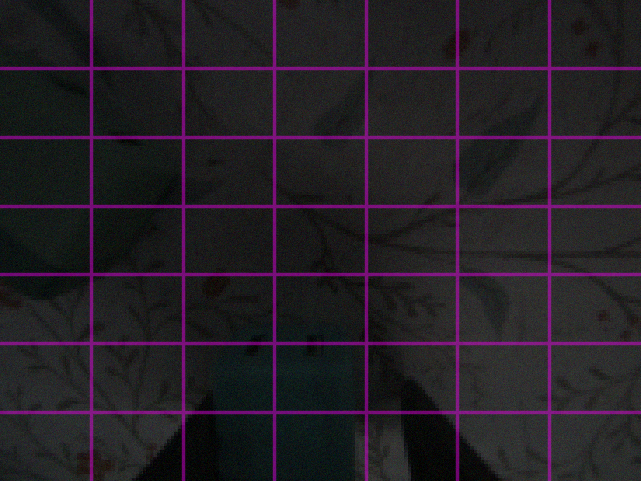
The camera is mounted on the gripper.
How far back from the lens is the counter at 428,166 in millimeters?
about 84 mm
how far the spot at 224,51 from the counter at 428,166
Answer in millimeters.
about 69 mm
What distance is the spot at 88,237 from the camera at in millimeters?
about 69 mm
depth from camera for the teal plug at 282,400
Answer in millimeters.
about 71 mm
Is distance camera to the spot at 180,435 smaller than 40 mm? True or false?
false
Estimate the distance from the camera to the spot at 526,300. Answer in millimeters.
about 92 mm
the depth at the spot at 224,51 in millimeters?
about 79 mm
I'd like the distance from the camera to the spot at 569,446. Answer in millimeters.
about 103 mm
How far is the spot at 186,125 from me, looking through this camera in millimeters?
about 83 mm
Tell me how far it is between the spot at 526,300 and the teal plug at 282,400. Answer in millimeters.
about 84 mm
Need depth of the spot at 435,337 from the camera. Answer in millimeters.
about 95 mm
